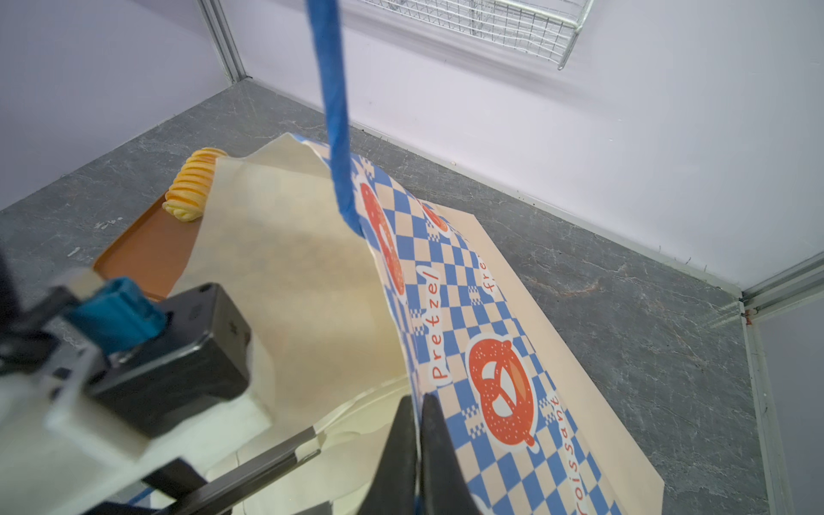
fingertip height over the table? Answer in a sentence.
The drop is 28.5 cm.
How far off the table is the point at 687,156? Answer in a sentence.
Its height is 14.7 cm.
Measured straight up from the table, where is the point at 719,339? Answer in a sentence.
It's 0.0 cm up.
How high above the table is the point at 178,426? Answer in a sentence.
It's 28.3 cm up.
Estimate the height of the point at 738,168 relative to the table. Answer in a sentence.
Its height is 15.3 cm.
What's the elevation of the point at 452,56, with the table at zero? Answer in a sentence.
Its height is 17.2 cm.
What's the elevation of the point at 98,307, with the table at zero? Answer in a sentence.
Its height is 31.7 cm.
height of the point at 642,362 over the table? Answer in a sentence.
Its height is 0.0 cm.
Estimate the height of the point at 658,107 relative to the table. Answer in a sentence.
It's 19.2 cm up.
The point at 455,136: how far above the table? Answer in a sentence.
It's 4.4 cm up.
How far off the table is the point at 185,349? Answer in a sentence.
It's 30.7 cm up.
